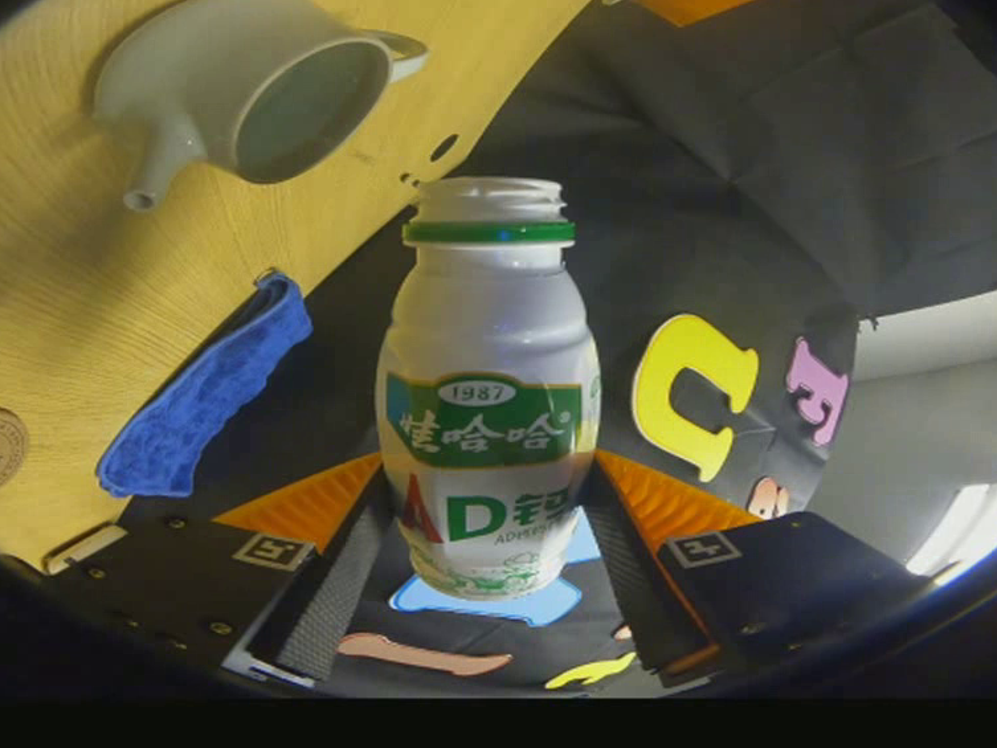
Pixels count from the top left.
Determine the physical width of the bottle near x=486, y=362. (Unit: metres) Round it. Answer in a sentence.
The span of the bottle near x=486, y=362 from edge to edge is 0.06 m.
